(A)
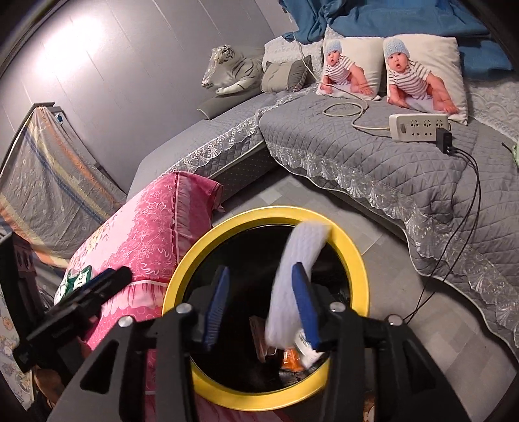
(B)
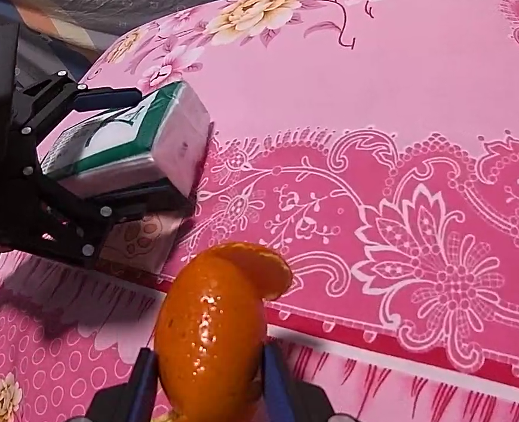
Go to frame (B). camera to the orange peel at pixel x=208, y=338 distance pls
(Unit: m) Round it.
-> 0.1 meters
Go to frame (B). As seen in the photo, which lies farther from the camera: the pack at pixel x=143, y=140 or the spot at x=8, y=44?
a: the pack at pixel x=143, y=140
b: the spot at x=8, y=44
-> a
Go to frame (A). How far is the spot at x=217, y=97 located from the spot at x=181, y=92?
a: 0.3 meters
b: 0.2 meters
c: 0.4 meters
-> c
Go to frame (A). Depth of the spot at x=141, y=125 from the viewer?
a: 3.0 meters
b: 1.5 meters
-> b
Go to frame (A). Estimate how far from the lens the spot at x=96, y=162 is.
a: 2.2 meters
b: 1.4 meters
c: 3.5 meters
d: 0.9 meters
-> b
